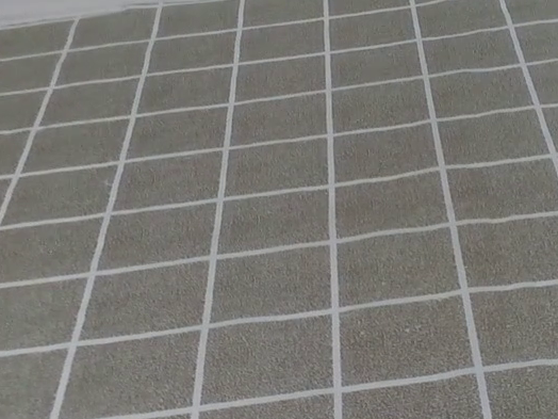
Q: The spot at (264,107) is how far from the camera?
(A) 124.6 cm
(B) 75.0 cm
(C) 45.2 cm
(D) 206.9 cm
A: (C)
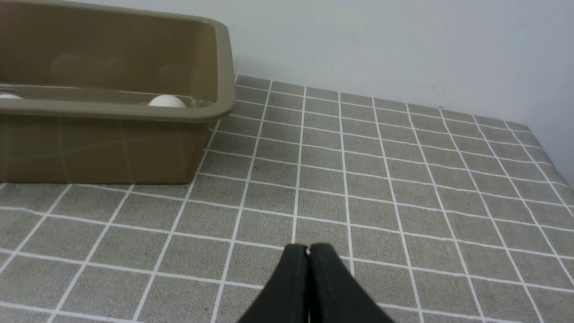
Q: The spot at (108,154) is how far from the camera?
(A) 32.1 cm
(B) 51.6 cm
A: (A)
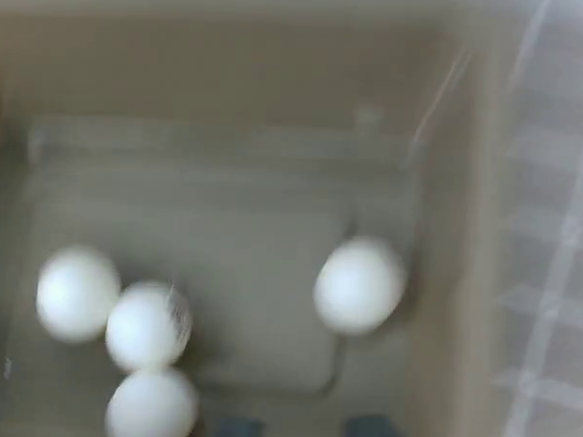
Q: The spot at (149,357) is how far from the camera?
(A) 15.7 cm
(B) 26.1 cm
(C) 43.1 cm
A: (C)
